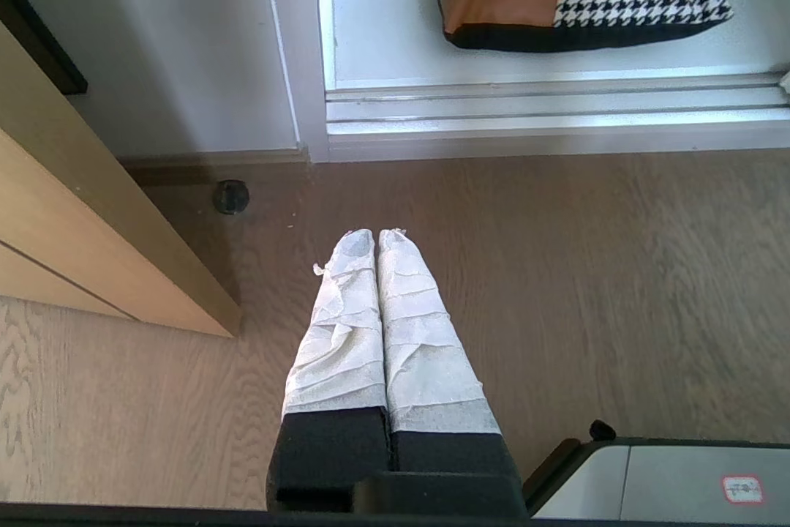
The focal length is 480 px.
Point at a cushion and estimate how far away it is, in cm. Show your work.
Pixel: (540, 26)
Opposite edges: (444, 25), (714, 25)
Apparent size = 714 - 444 = 270 px
Real size ≈ 39.7 cm
Depth = focal length × real size / apparent size = 480 × 39.7 / 270 = 70.6 cm
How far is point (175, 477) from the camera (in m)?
0.680
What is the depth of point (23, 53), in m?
0.245
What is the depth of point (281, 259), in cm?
78.8
